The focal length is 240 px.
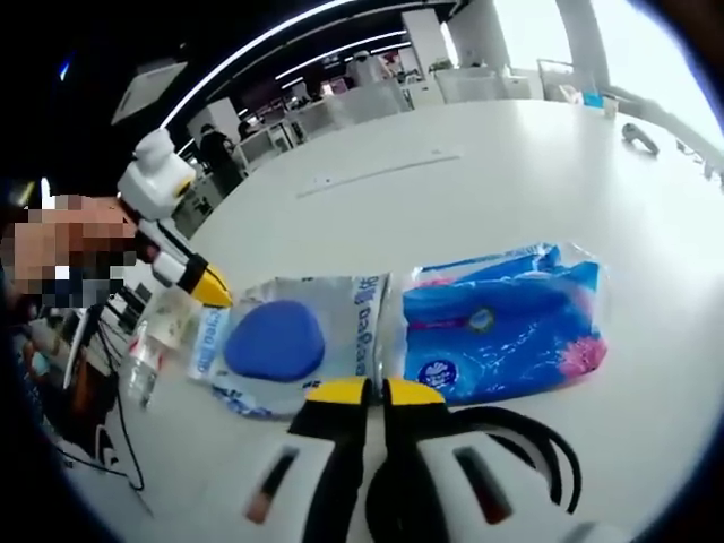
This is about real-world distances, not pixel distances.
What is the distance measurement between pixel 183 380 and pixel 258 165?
2.828 metres

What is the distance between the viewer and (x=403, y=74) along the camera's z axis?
11.497 ft

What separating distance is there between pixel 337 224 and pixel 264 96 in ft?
12.289

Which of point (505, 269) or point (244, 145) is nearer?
point (505, 269)

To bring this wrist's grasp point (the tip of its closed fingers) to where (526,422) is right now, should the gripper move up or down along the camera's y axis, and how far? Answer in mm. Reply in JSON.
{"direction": "down", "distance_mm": 24}

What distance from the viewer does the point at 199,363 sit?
0.184 m

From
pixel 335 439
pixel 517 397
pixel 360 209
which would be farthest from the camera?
pixel 360 209

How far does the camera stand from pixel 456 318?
0.131 meters

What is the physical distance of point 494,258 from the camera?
0.560ft

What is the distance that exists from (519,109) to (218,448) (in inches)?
37.44

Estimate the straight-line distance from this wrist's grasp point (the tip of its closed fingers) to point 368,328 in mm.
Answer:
33

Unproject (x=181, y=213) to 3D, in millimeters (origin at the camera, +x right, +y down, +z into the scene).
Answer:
(-3887, -1255, 3567)

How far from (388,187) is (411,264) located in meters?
0.160

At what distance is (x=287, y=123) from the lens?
2.934 m

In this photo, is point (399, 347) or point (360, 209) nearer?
point (399, 347)

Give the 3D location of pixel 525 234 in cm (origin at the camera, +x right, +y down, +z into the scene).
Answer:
(14.1, -3.7, 18.3)

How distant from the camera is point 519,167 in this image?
26.0cm

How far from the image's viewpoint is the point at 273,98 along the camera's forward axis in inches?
101.50

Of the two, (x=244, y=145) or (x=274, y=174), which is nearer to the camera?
(x=274, y=174)

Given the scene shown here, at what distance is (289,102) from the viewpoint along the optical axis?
2755 mm

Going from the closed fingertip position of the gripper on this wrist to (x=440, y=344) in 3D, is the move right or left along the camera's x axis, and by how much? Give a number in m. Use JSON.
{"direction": "right", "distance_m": 0.030}

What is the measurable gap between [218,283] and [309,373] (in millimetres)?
142

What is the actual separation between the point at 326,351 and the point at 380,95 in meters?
1.459

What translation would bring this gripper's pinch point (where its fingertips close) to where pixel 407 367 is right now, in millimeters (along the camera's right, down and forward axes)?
(10, -1, 4)

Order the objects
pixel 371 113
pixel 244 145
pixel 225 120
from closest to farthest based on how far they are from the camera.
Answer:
pixel 371 113 < pixel 244 145 < pixel 225 120

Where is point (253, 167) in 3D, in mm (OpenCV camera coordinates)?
(-1391, -1258, 2344)

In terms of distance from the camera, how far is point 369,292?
6.57 inches
